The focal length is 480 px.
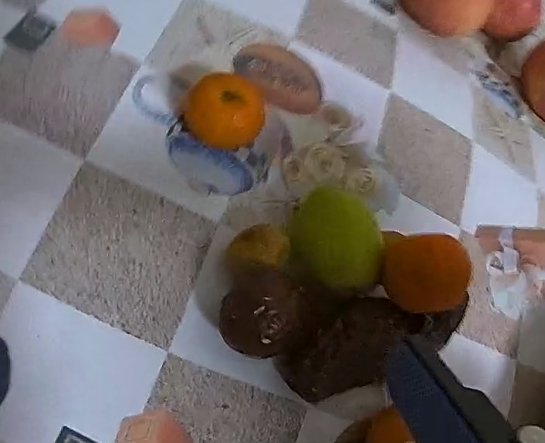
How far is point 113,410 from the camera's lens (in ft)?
0.55

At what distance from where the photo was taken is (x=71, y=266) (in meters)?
0.18

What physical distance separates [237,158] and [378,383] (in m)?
0.13

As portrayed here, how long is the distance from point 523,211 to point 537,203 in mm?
21

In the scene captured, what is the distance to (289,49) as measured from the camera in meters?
0.27

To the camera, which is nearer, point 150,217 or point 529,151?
point 150,217

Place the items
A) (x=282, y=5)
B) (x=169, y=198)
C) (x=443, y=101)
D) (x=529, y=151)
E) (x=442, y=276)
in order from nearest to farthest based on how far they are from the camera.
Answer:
(x=442, y=276), (x=169, y=198), (x=282, y=5), (x=443, y=101), (x=529, y=151)

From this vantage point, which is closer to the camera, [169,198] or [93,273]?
[93,273]

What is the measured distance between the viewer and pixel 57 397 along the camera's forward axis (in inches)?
6.34

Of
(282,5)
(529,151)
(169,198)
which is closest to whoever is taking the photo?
(169,198)

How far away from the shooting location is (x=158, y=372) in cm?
18.1

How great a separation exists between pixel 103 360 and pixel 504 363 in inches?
8.90

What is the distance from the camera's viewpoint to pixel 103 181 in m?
0.20

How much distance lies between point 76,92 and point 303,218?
123 mm

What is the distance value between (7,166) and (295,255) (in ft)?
0.44

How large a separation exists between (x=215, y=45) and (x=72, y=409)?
197mm

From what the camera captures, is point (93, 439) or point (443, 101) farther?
point (443, 101)

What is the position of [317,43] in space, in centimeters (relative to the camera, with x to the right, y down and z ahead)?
(3.0, -10.7, 27.4)

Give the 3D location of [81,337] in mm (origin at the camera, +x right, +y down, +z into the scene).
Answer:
(-74, 47, 174)

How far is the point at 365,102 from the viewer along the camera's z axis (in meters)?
0.27

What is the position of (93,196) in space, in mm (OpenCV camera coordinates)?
(-78, -11, 196)

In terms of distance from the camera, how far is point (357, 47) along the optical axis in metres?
0.29

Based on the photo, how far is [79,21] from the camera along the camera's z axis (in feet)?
0.73
